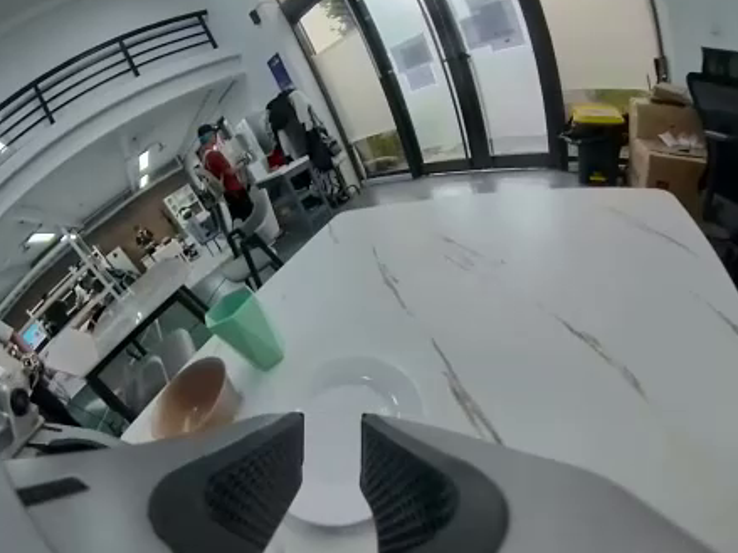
length of the green cup ... 10.3 cm
the green cup real width ... 5.4 cm
closer to viewer the green cup vs the white plate ... the white plate
line length the tan bowl at pixel (190, 399) to the green cup at pixel (244, 328) ... 13.6 cm
